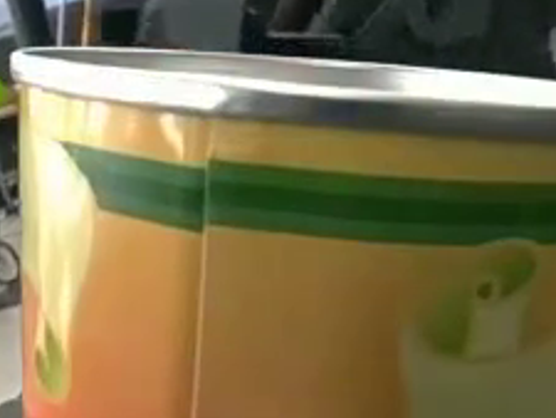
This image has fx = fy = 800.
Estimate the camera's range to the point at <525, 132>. Depth: 6.5 cm.
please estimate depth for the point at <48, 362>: Close to 7.8 cm.
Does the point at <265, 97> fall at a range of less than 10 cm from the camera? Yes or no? yes
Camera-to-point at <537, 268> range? Close to 7.0 cm.
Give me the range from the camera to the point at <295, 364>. That's 6.8 cm.
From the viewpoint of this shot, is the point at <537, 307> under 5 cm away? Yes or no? no
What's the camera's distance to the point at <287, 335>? That's 6.8 cm.
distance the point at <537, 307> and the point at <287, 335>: Around 2.2 cm, point to point.
